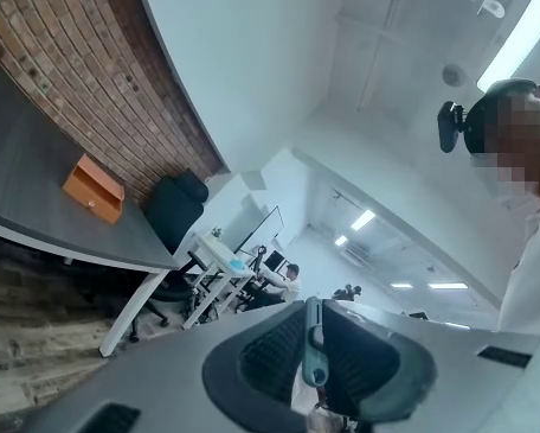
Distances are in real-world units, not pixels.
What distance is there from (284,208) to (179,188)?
241.0 cm

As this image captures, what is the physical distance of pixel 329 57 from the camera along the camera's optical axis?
1543mm

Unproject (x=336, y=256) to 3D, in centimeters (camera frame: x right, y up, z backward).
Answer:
(208.5, -129.7, -530.9)

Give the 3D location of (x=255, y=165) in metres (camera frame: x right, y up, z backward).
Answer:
(-0.154, 0.502, -1.759)

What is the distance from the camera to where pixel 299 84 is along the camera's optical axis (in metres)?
1.58

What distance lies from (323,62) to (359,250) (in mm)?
5116

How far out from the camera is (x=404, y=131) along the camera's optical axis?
1781mm

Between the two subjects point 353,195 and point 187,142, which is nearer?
point 187,142

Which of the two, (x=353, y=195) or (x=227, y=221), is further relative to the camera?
(x=227, y=221)

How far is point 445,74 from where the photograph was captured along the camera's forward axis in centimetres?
74.6

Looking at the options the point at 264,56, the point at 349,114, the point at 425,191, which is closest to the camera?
the point at 264,56

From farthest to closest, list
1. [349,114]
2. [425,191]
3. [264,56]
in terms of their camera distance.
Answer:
[349,114]
[425,191]
[264,56]

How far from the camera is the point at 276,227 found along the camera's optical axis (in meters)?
3.40

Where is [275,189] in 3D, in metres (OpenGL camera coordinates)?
(0.077, 0.424, -2.777)

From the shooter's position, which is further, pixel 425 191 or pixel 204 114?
pixel 425 191

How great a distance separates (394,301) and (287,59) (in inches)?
260.84

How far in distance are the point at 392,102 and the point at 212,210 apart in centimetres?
239.1

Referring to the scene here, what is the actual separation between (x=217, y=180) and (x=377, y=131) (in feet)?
6.50

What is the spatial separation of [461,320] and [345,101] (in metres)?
6.91

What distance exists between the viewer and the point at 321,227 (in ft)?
18.30

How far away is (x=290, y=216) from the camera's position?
425.5 cm

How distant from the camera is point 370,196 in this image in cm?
159.9

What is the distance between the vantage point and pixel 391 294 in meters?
4.69
